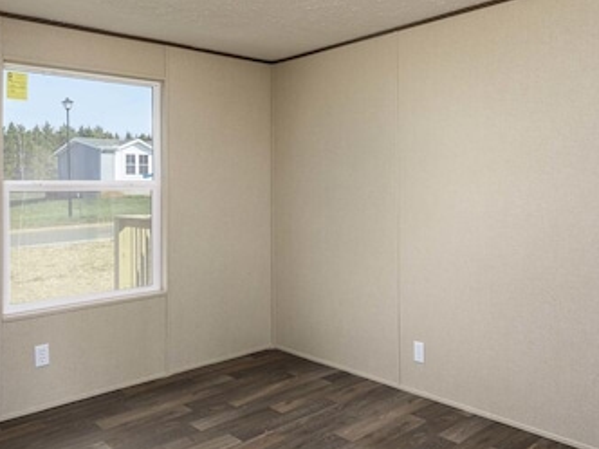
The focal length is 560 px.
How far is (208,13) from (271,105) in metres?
1.39

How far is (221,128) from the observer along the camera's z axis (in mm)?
4295

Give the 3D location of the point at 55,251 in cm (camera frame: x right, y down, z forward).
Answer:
(-152, 16, 370)

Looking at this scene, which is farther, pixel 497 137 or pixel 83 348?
pixel 83 348

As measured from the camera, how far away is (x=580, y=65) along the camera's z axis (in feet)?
8.54

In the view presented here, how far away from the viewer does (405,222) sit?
11.8ft

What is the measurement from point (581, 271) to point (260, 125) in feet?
8.98

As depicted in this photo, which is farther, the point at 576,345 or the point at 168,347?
the point at 168,347

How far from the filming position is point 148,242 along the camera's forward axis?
4.08 meters

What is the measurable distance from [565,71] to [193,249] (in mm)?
2783

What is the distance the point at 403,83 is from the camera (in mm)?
3515

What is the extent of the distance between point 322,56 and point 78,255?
7.14ft

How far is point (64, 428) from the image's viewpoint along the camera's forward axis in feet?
11.0

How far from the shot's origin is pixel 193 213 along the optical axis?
165 inches

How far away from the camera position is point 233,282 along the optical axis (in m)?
4.46

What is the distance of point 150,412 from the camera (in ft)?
11.5

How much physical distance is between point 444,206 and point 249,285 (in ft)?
6.16

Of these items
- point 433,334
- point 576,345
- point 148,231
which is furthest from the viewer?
point 148,231

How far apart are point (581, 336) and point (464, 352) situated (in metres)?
0.74

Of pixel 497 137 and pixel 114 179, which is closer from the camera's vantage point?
pixel 497 137

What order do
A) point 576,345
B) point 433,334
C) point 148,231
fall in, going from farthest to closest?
point 148,231 → point 433,334 → point 576,345

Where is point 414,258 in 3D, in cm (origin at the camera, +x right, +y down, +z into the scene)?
(74, 21, 355)

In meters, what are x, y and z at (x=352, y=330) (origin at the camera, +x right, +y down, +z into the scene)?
(0.39, 0.75, 4.05)
